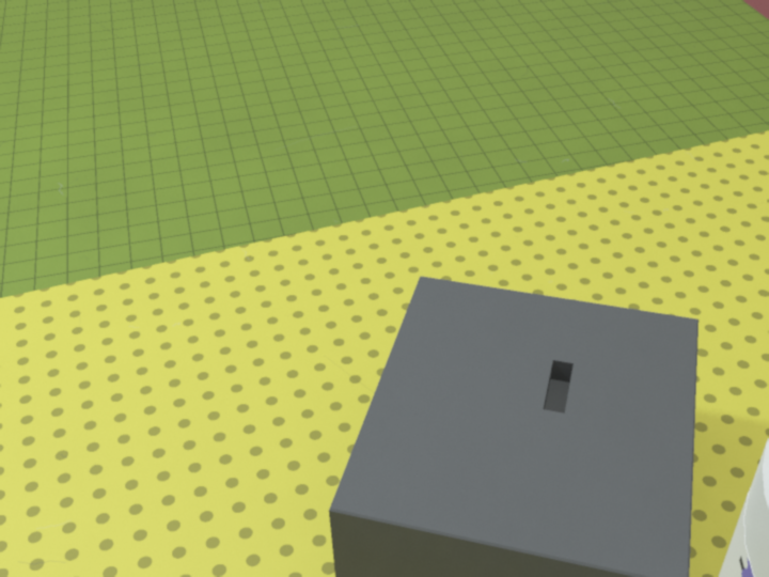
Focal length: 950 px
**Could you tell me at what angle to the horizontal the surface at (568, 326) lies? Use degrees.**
approximately 0 deg

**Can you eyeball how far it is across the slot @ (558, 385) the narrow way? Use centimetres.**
approximately 0.6 centimetres

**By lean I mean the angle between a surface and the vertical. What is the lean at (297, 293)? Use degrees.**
approximately 90 deg

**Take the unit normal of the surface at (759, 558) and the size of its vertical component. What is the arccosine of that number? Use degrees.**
approximately 90 deg

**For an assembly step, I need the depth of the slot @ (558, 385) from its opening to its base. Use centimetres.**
approximately 0.7 centimetres

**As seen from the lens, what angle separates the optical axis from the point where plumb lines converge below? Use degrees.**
approximately 50 deg

